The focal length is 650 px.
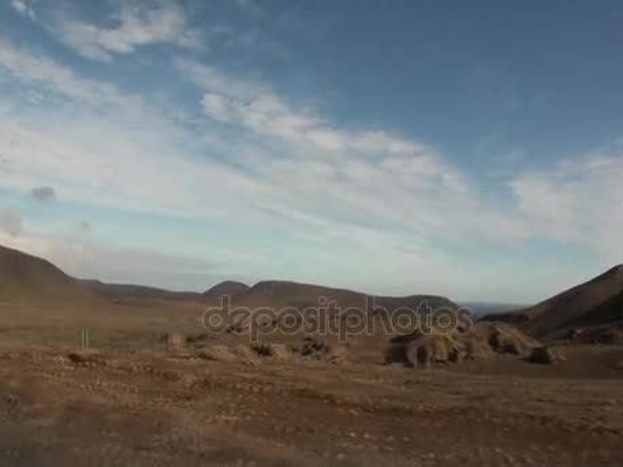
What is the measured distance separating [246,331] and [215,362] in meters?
13.1

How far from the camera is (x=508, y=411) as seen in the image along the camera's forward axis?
10768 mm

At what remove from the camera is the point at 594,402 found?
41.8ft

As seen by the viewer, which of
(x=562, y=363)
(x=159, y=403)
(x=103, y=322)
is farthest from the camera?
(x=103, y=322)

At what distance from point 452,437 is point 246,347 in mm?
16018

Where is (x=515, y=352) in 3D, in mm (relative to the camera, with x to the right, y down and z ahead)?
(7715, 4518, 24430)

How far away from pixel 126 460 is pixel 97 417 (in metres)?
2.42

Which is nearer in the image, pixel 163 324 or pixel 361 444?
pixel 361 444

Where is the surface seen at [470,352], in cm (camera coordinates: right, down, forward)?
(585, 439, 2382)

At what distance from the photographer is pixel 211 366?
17621 millimetres

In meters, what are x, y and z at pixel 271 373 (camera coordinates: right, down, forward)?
(-1.01, 3.53, 16.52)

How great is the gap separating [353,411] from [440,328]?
16.8 m

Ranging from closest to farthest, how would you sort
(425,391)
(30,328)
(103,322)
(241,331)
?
(425,391) → (241,331) → (30,328) → (103,322)

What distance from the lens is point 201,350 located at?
888 inches

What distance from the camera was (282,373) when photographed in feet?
54.8

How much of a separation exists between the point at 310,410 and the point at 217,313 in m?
66.1

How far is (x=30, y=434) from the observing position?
30.4ft

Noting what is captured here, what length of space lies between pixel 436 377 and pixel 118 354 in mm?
9606

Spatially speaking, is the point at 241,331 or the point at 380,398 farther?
the point at 241,331

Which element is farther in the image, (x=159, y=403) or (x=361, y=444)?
(x=159, y=403)

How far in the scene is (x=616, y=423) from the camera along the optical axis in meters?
9.80

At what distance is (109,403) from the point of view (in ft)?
35.7

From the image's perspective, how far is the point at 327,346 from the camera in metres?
25.6
